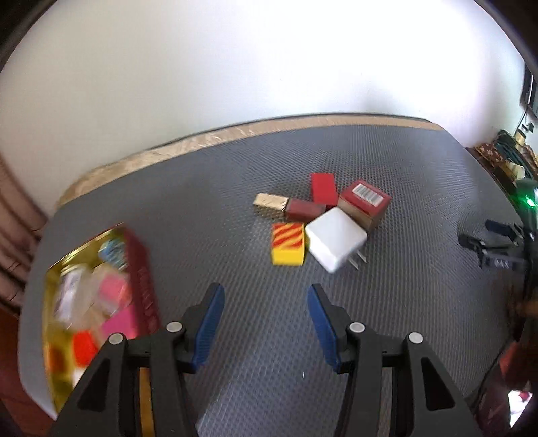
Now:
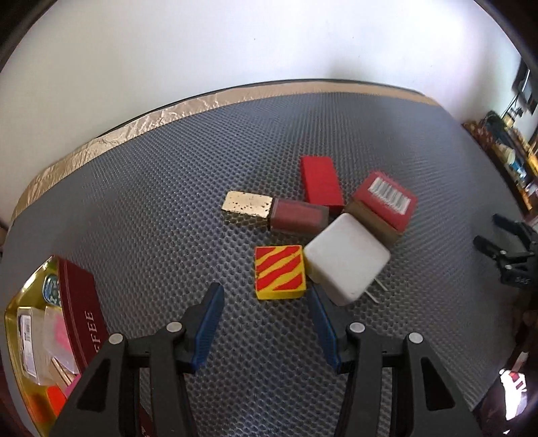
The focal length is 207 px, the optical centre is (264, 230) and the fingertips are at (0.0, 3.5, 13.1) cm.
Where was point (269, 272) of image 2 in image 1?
[281, 238]
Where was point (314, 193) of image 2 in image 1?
[317, 196]
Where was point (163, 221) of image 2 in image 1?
[207, 210]
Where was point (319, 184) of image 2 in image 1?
[321, 190]
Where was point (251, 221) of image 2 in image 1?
[273, 212]
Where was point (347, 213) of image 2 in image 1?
[337, 207]
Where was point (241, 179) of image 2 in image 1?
[269, 185]
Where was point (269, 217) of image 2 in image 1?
[285, 210]
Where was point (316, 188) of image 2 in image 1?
[319, 193]
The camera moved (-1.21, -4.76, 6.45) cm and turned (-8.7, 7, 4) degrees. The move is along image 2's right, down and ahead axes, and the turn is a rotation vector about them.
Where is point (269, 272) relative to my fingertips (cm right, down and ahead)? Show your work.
Match in image 1: (281, 238)
Lens distortion: small
Corrected for the turn = (281, 238) rotated by (8.7, -7, -4) degrees = (255, 206)
Disparity in y = 206 - 272 = -66 px
Pixels from centre = 206 - 230 = -24 px
Depth = (focal length * move down - pixels from centre * move ahead) / disparity = (207 * (-4.76) - (-24) * 6.45) / (-66) = (-985.32 - (-154.8)) / (-66) = -830.52 / (-66) = 12.6 cm
Right of the camera = (x - centre x) * depth / focal length = (269 - 264) * 12.6 / 207 = 0.3 cm
Down from the camera = (y - centre y) * depth / focal length = (272 - 230) * 12.6 / 207 = 2.6 cm
Offset = (right, down, depth) - fingertips = (0.3, 2.6, 12.6) - (0.0, 3.5, 13.1) = (0.3, -0.9, -0.5) cm
Between the fingers? yes
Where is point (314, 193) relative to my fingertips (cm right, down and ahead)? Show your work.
Match in image 1: (317, 196)
Lens distortion: small
Corrected for the turn = (317, 196) rotated by (8.7, -7, -4) degrees = (289, 161)
Disparity in y = 161 - 193 = -32 px
Pixels from centre = 161 - 230 = -69 px
Depth = (focal length * move down - pixels from centre * move ahead) / disparity = (207 * (-4.76) - (-69) * 6.45) / (-32) = (-985.32 - (-445.05)) / (-32) = -540.27 / (-32) = 16.9 cm
Right of the camera = (x - centre x) * depth / focal length = (314 - 264) * 16.9 / 207 = 4.1 cm
Down from the camera = (y - centre y) * depth / focal length = (193 - 230) * 16.9 / 207 = -3.0 cm
Offset = (right, down, depth) - fingertips = (4.1, -3.0, 16.9) - (0.0, 3.5, 13.1) = (4.1, -6.5, 3.8) cm
Between the fingers? no
